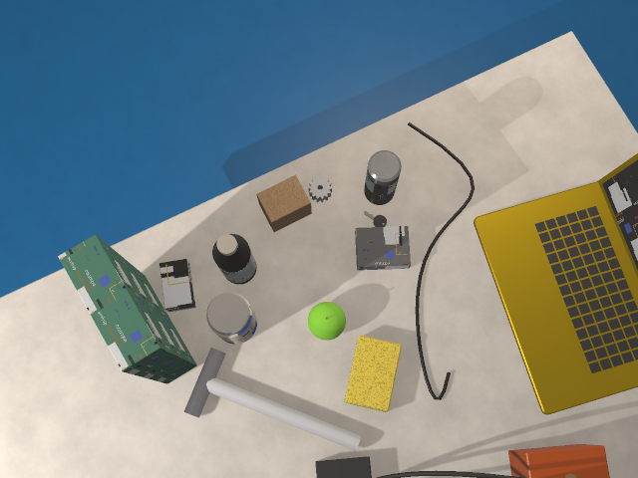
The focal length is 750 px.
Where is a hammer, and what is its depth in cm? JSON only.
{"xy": [260, 404], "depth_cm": 119.5}
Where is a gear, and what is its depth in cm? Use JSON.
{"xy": [320, 185], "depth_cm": 129.1}
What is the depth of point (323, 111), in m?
2.289
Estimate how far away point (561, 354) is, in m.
1.223
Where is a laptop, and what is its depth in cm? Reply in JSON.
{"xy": [571, 287], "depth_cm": 124.8}
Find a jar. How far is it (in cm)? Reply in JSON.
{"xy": [231, 318], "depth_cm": 113.8}
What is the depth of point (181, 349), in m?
1.167
